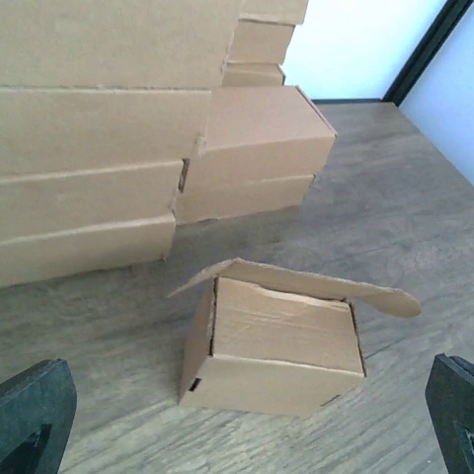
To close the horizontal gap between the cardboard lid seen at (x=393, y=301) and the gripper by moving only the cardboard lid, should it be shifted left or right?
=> left
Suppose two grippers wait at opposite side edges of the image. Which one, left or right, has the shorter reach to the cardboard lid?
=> right
